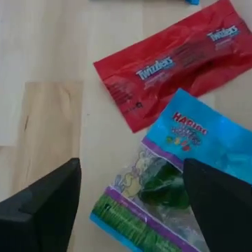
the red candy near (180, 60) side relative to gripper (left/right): Right.
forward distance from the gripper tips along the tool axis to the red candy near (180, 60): 6 centimetres.
